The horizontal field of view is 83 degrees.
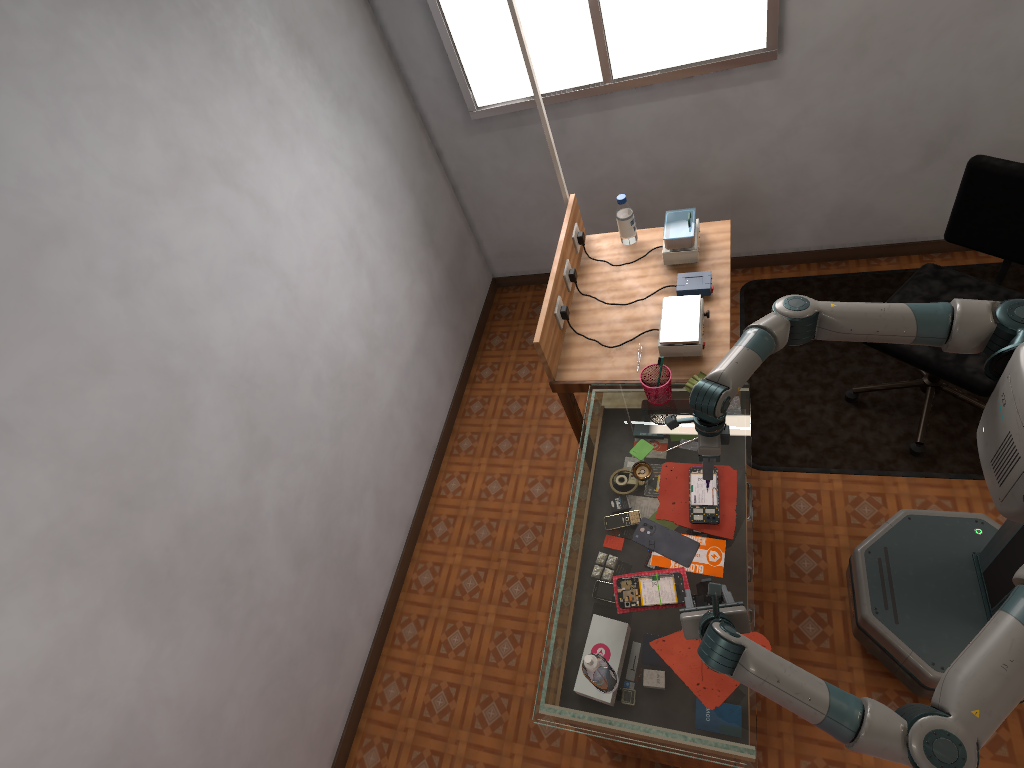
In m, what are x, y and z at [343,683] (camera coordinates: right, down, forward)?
(-0.667, 1.186, 2.291)

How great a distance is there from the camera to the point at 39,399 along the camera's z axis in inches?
51.62

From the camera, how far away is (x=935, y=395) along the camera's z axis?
8.007 ft

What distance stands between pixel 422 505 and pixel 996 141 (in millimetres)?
2965

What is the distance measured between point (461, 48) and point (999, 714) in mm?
2772

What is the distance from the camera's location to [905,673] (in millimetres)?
1809

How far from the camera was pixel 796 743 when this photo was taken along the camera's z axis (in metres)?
1.895

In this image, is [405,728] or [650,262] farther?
[405,728]

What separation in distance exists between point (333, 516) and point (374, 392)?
55.1cm

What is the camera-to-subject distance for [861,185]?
8.800ft

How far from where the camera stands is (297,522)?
2.064 meters

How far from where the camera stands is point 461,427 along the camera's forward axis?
123.48 inches

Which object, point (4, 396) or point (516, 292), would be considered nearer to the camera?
point (4, 396)

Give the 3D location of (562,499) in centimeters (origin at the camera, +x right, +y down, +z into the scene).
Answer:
(23.5, 53.7, 268.9)

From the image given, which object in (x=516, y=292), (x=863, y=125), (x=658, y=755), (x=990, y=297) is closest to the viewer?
(x=658, y=755)

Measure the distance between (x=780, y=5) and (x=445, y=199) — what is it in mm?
1718

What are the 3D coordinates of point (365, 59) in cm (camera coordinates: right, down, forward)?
(-62.5, -138.4, 246.7)

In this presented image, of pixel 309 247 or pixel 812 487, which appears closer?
pixel 309 247

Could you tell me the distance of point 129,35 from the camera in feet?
4.964

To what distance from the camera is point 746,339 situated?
1.335 m

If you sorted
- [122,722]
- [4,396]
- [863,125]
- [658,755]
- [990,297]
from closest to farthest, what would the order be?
[4,396], [122,722], [658,755], [990,297], [863,125]

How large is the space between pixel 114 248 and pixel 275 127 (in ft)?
2.521

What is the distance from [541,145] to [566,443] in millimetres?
1482
